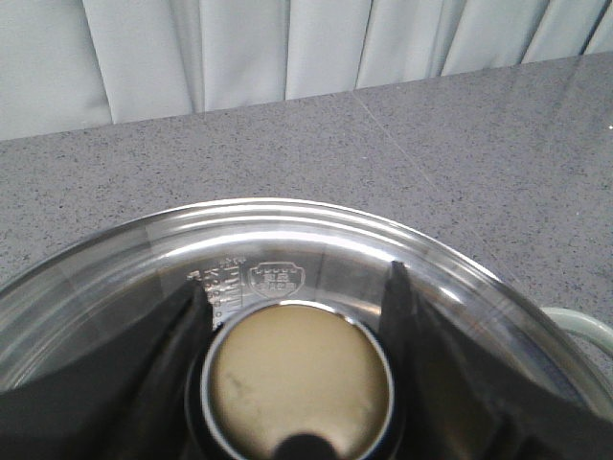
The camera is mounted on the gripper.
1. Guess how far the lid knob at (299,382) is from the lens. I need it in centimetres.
roughly 9.3 cm
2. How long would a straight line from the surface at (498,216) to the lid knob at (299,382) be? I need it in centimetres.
roughly 38.3 cm
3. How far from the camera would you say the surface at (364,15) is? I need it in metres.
roughly 0.513 m
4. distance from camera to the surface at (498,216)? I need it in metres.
roughly 0.432 m
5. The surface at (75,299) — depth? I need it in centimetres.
roughly 18.0 cm
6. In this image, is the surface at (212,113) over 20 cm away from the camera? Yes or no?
yes
